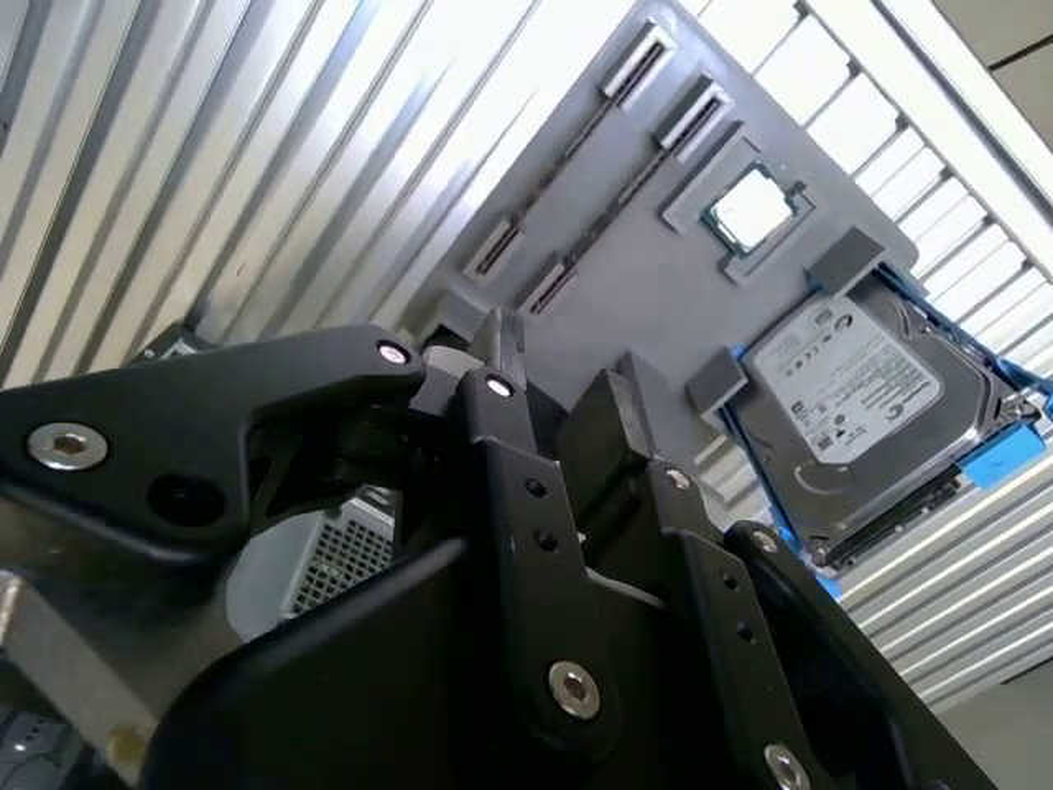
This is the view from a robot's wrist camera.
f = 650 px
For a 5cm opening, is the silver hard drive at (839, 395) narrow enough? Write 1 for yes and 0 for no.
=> 0
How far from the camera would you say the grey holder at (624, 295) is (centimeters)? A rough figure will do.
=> 37cm
